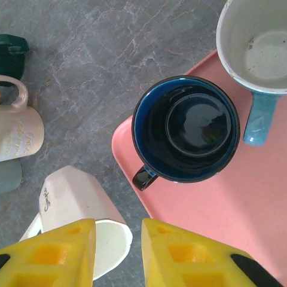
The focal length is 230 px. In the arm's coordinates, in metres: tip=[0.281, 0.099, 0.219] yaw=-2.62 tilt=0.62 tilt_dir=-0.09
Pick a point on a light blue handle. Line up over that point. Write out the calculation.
Light blue handle: pixel (262, 117)
Where the gripper would land: (201, 161)
Gap right in the image ≈ 0.049 m
Gap up in the image ≈ 0.045 m
Image right, in the arm's axes = (cos(yaw), sin(yaw)) = (cos(-2.62), sin(-2.62)) = (-0.867, -0.498)
Image up, in the arm's axes = (-sin(yaw), cos(yaw)) = (0.498, -0.867)
Move = gap right · image right + gap up · image up = 0.049 · (-0.867, -0.498) + 0.045 · (0.498, -0.867) = (-0.020, -0.063) m
Target = tip + move = (0.281, 0.099) + (-0.020, -0.063) = (0.261, 0.036) m
Distance to move = √((-0.020)² + (-0.063)²) = 0.066 m
Lined up already (within 0.02 m)? 0.066 ≥ 0.02, so no
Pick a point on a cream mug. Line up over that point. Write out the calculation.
Cream mug: pixel (74, 203)
Where the gripper would land: (201, 161)
Gap right in the image ≈ -0.098 m
Gap up in the image ≈ -0.037 m
Image right, in the arm's axes = (cos(yaw), sin(yaw)) = (cos(-2.62), sin(-2.62)) = (-0.867, -0.498)
Image up, in the arm's axes = (-sin(yaw), cos(yaw)) = (0.498, -0.867)
Move = gap right · image right + gap up · image up = -0.098 · (-0.867, -0.498) + (-0.037) · (0.498, -0.867) = (0.067, 0.081) m
Target = tip + move = (0.281, 0.099) + (0.067, 0.081) = (0.348, 0.180) m
Distance to move = √(0.067² + 0.081²) = 0.105 m
Lined up already (within 0.02 m)? 0.105 ≥ 0.02, so no
